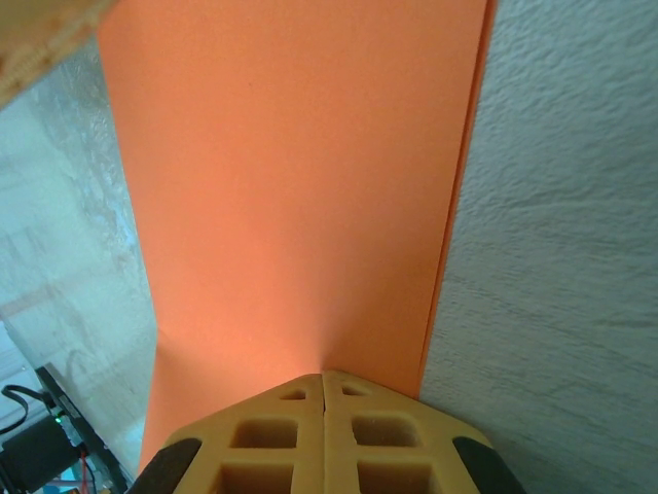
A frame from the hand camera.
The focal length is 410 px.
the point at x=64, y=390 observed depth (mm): 459
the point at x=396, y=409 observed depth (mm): 73
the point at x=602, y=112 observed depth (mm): 40
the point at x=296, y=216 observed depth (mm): 76
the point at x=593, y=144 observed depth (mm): 42
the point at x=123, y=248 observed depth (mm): 146
